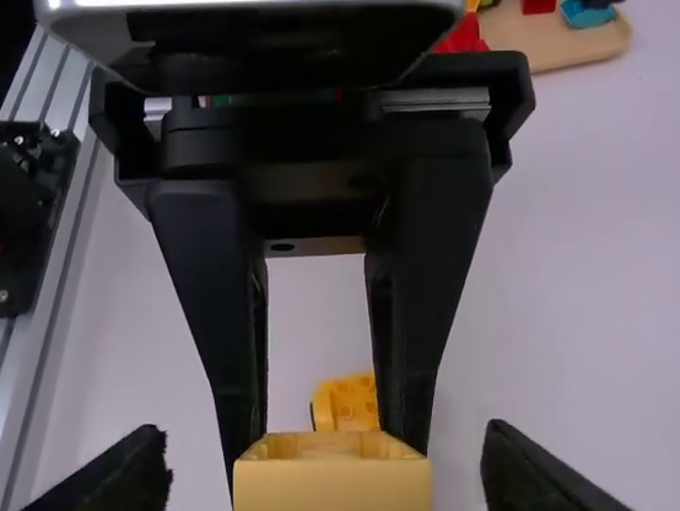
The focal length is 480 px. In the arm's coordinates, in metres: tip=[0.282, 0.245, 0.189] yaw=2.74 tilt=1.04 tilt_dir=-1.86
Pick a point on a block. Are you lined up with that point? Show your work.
Block: pixel (332, 505)
Going straight down, the gripper lands at: (324, 450)
Error right in the image ≈ 0.004 m
Error up in the image ≈ -0.011 m
Image right, in the arm's axes = (cos(yaw), sin(yaw)) = (cos(2.74), sin(2.74)) = (-0.920, 0.391)
Image up, in the arm's axes = (-sin(yaw), cos(yaw)) = (-0.391, -0.920)
Move = error right × image right + error up × image up = 0.004 × (-0.920, 0.391) + (-0.011) × (-0.391, -0.920) = (0.001, 0.012) m
New position = tip + move = (0.282, 0.245) + (0.001, 0.012) = (0.283, 0.257) m
Length of the move = √(0.001² + 0.012²) = 0.012 m
Lined up (within 0.02 m)? 0.012 < 0.02, so yes
